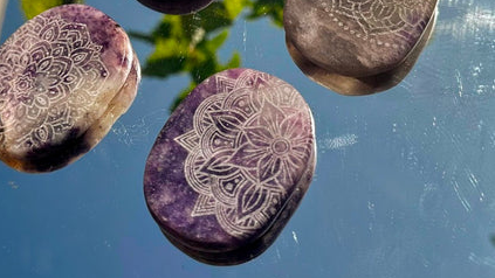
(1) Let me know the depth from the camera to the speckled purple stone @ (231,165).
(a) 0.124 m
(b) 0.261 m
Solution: (b)
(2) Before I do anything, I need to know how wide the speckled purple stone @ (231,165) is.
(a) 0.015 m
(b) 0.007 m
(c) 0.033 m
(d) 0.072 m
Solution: (c)
